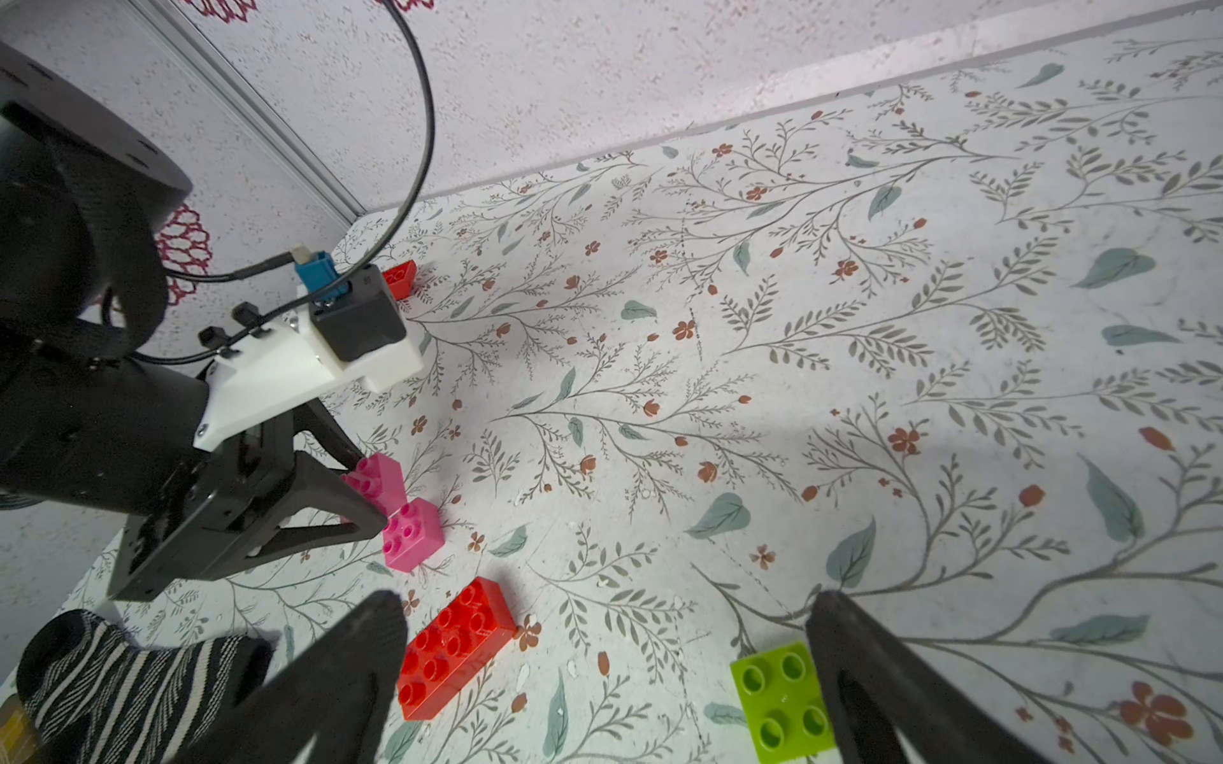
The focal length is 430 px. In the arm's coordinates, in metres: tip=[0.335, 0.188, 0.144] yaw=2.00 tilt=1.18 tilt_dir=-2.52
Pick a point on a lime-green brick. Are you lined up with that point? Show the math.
Lime-green brick: pixel (778, 701)
Going straight down, the gripper lands at: (733, 679)
Gap right in the image ~ 0.020 m
Gap up in the image ~ -0.008 m
Image right, in the arm's axes = (cos(yaw), sin(yaw)) = (cos(2.00), sin(2.00)) = (-0.416, 0.909)
Image up, in the arm's axes = (-sin(yaw), cos(yaw)) = (-0.909, -0.416)
Move = gap right * image right + gap up * image up = 0.020 * (-0.416, 0.909) + (-0.008) * (-0.909, -0.416) = (-0.001, 0.022) m
New position = tip + move = (0.335, 0.188) + (-0.001, 0.022) = (0.334, 0.210) m
Length of the move = sqrt((-0.001)**2 + 0.022**2) = 0.022 m
Lined up (within 0.02 m)? 0.022 >= 0.02, so no
